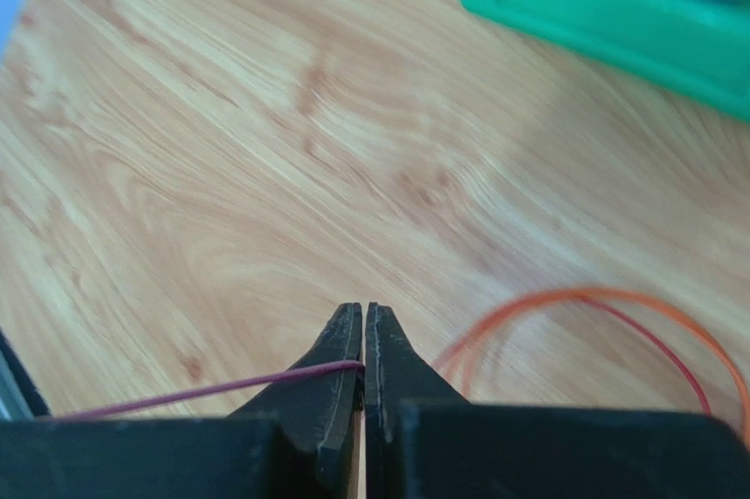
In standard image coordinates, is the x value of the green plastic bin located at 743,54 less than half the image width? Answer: no
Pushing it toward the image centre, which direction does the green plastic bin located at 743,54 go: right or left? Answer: left
